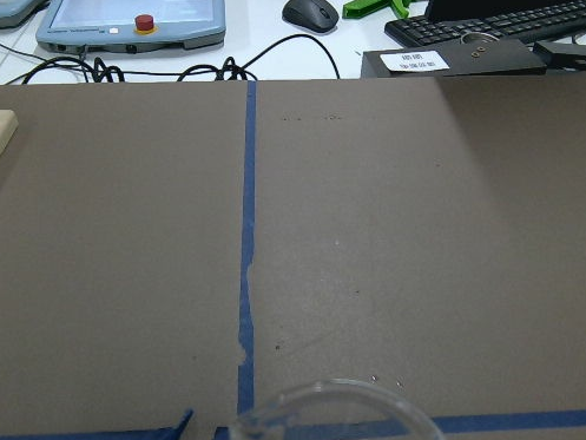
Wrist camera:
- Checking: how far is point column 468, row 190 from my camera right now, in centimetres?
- The depth is 48.0 cm.
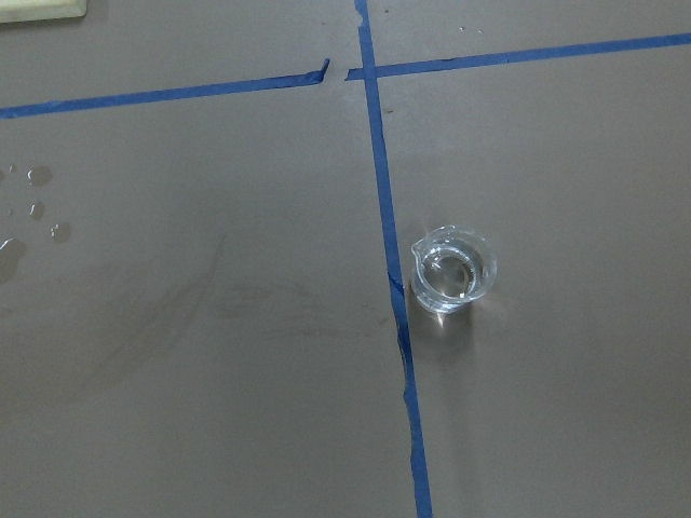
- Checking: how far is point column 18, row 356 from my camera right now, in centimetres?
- The depth is 36.1 cm.
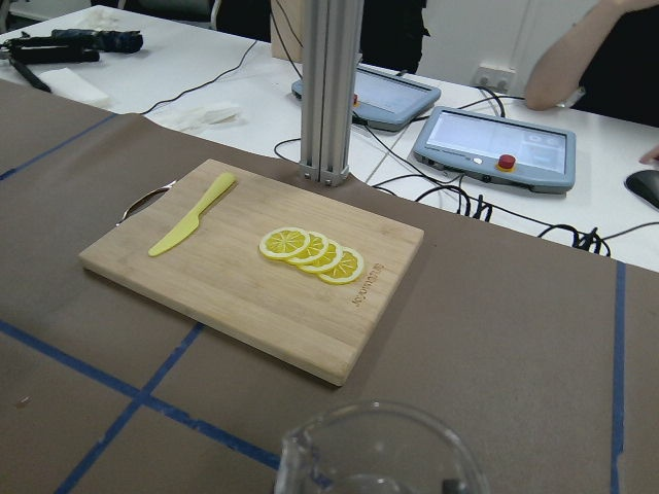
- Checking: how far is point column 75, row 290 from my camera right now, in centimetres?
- The depth is 51.6 cm.
